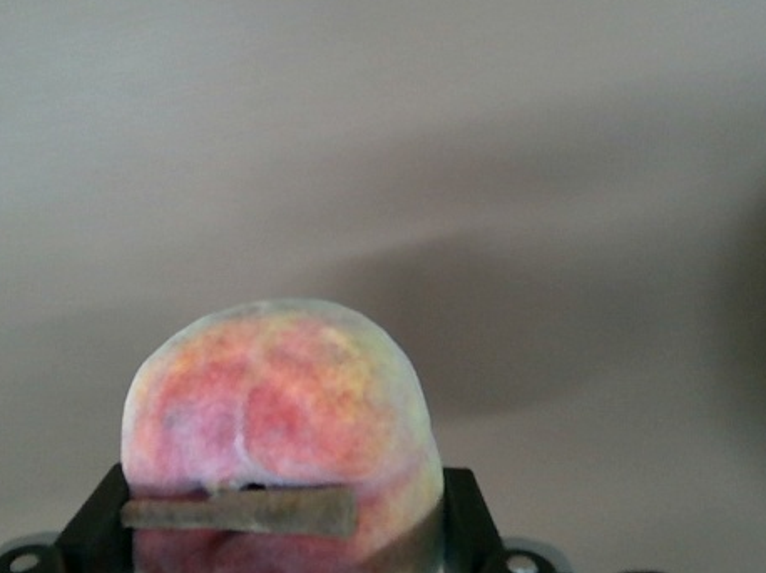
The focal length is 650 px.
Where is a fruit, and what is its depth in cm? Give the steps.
Position in the image: (275, 393)
Endpoints: (142, 497), (439, 460)
Apparent size = √((439 - 142)² + (497 - 460)²) = 299 px
Actual size ≈ 6.2 cm
Depth = focal length × actual size / apparent size = 650 × 6.2 / 299 = 13.5 cm
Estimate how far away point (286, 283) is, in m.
0.27
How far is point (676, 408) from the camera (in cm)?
27.4
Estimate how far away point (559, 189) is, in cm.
25.6
